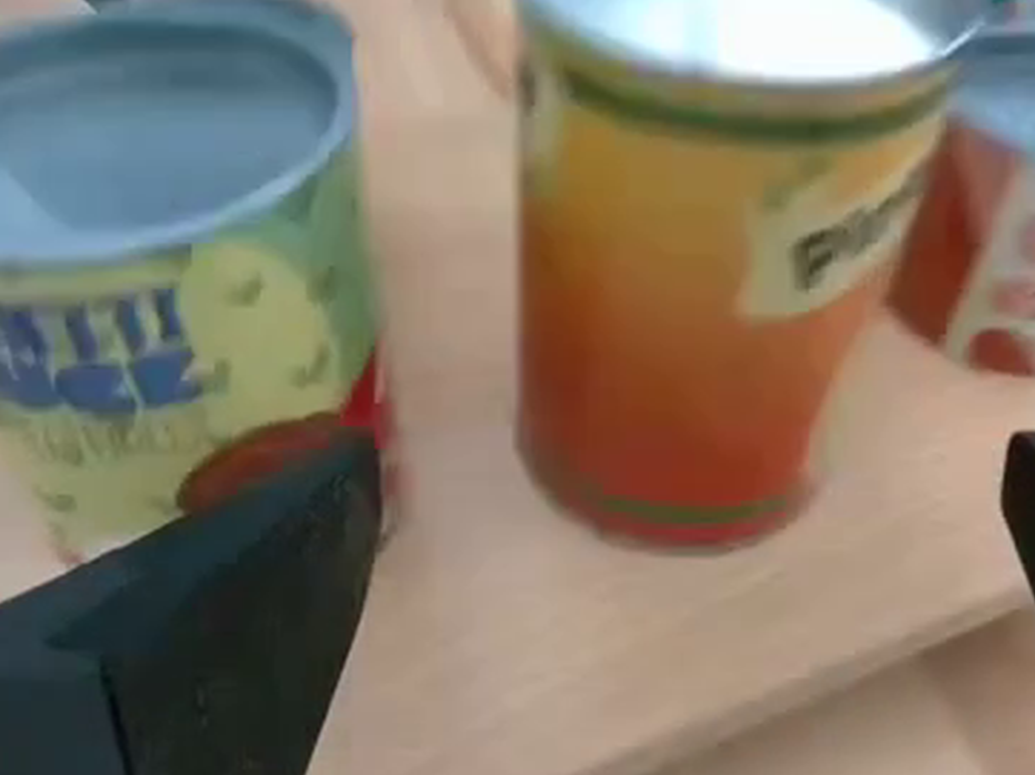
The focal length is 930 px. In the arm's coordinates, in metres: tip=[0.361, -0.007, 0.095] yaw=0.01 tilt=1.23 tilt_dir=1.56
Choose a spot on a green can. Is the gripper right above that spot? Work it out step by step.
Green can: pixel (112, 273)
Going straight down, the gripper lands at: (660, 723)
Gap right in the image ≈ -0.068 m
Gap up in the image ≈ 0.011 m
Image right, in the arm's axes = (cos(yaw), sin(yaw)) = (cos(0.01), sin(0.01)) = (1.000, 0.010)
Image up, in the arm's axes = (-sin(yaw), cos(yaw)) = (-0.010, 1.000)
Move = gap right × image right + gap up × image up = -0.068 × (1.000, 0.010) + 0.011 × (-0.010, 1.000) = (-0.068, 0.010) m
Target = tip + move = (0.361, -0.007) + (-0.068, 0.010) = (0.293, 0.003) m
Distance to move = √((-0.068)² + 0.010²) = 0.069 m
Lined up (within 0.02 m)? 0.069 ≥ 0.02, so no
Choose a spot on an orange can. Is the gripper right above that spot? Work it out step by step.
Orange can: pixel (699, 215)
Going straight down, the gripper lands at: (660, 723)
Gap right in the image ≈ -0.001 m
Gap up in the image ≈ 0.030 m
Image right, in the arm's axes = (cos(yaw), sin(yaw)) = (cos(0.01), sin(0.01)) = (1.000, 0.010)
Image up, in the arm's axes = (-sin(yaw), cos(yaw)) = (-0.010, 1.000)
Move = gap right × image right + gap up × image up = -0.001 × (1.000, 0.010) + 0.030 × (-0.010, 1.000) = (-0.001, 0.030) m
Target = tip + move = (0.361, -0.007) + (-0.001, 0.030) = (0.360, 0.023) m
Distance to move = √((-0.001)² + 0.030²) = 0.030 m
Lined up (within 0.02 m)? 0.030 ≥ 0.02, so no
